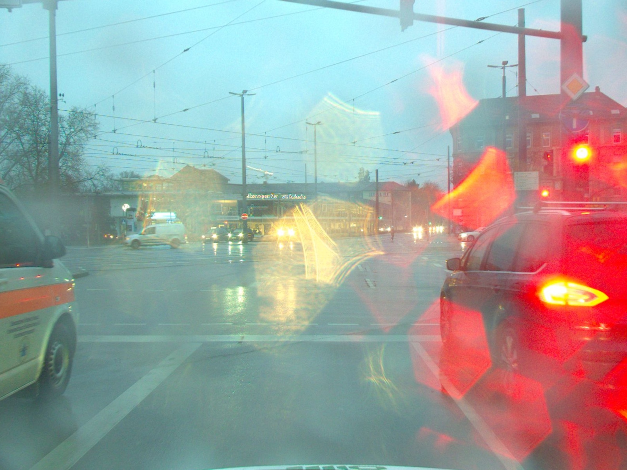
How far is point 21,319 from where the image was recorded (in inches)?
189

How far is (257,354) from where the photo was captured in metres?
7.91

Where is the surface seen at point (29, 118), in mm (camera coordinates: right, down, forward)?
(-5725, -2234, 12662)

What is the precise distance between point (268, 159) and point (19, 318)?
56.2 metres

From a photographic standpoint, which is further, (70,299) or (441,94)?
(441,94)

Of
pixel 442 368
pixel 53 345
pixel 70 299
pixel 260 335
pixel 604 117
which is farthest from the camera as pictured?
pixel 604 117

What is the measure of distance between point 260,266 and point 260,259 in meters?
0.71

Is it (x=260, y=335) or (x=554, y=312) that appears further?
(x=260, y=335)

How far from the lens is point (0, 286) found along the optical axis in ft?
14.7

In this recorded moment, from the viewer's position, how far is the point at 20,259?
4.72 m

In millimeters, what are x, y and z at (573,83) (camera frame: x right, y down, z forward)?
(5333, -2956, 13023)

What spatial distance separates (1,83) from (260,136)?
48.2 m

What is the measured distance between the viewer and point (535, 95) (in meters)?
13.2

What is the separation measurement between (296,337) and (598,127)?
7.96 m

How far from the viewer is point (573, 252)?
16.9ft

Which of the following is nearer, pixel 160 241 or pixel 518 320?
pixel 518 320

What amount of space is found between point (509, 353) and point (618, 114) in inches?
375

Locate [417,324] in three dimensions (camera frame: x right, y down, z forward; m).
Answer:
(1.72, 1.43, 10.56)

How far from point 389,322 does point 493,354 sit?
5.73 meters

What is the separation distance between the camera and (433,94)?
531 inches

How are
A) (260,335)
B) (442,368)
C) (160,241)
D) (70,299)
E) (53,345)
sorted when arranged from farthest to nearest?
(160,241) > (260,335) > (442,368) > (70,299) > (53,345)

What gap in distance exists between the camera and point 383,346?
27.9 feet

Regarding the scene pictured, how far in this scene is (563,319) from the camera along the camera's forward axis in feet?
16.8
